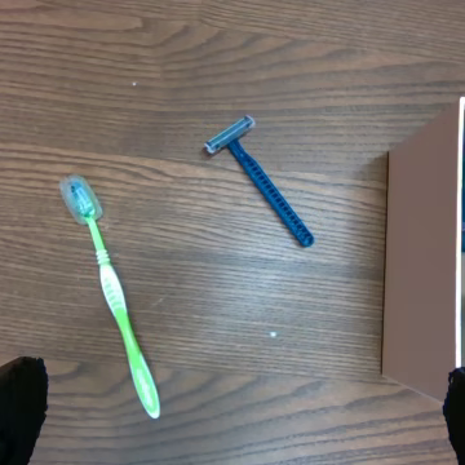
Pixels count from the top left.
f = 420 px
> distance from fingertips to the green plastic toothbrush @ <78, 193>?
24.9 centimeters from the fingertips.
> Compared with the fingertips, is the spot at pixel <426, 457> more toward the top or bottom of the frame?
The spot at pixel <426, 457> is closer to the bottom edge than the fingertips.
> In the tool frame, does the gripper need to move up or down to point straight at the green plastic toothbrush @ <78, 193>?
You'd move down.
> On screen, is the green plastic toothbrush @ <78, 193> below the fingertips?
No.
